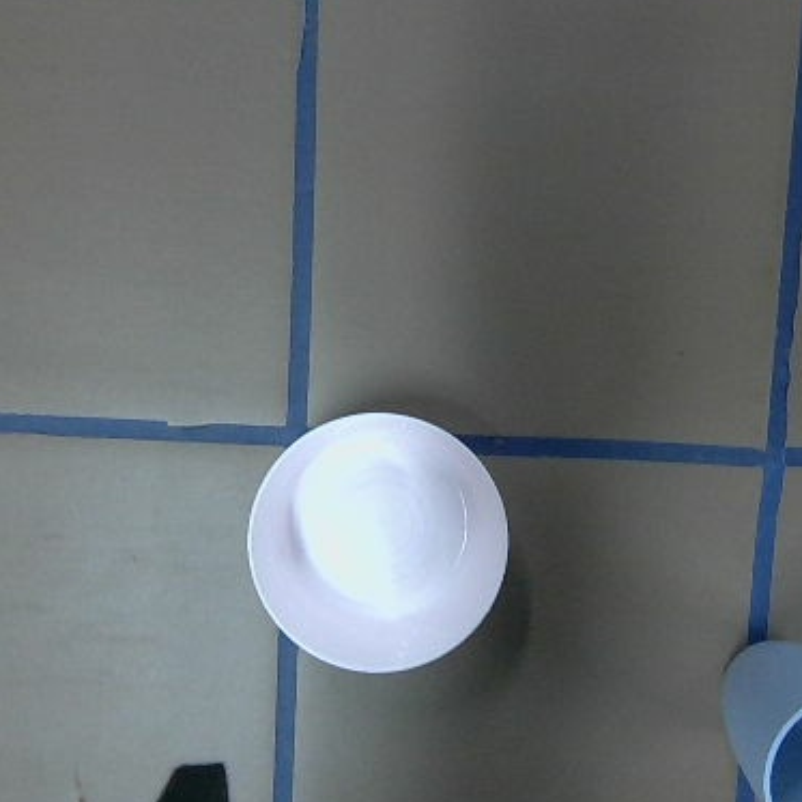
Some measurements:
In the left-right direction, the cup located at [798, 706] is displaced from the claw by 0.13 metres right.
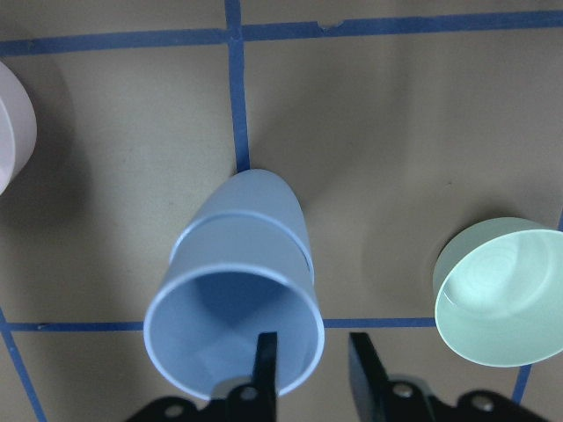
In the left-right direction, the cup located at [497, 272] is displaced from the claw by 0.16 metres right.
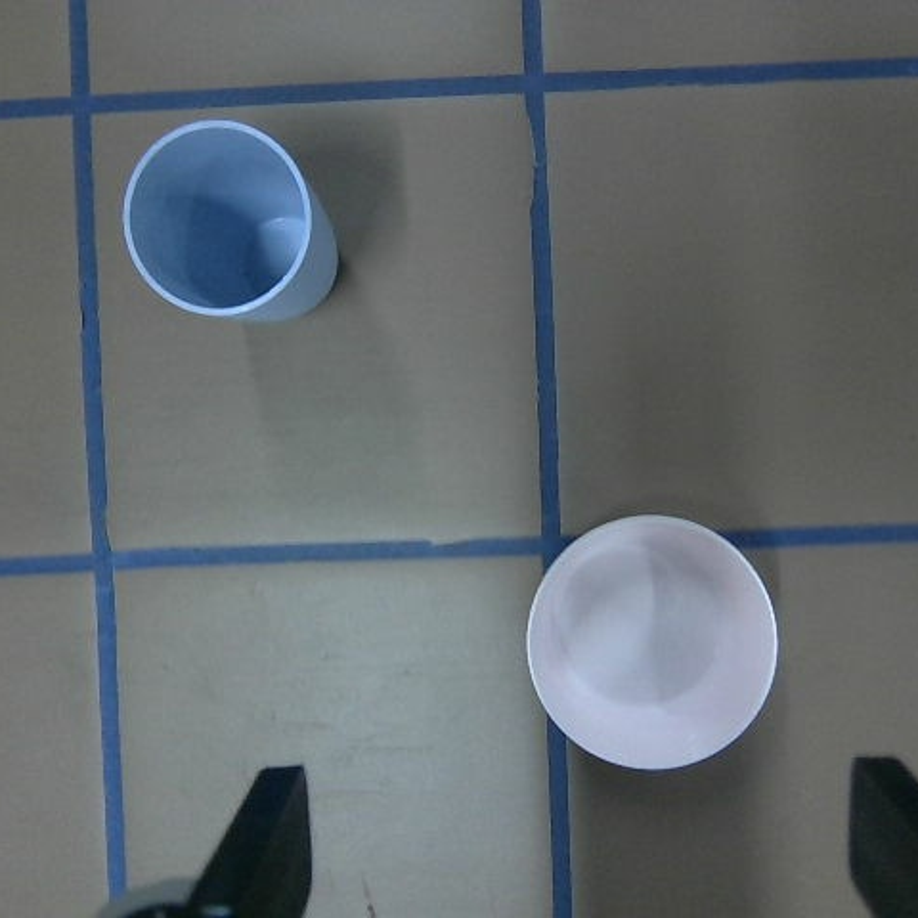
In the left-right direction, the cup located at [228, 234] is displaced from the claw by 0.15 metres left.
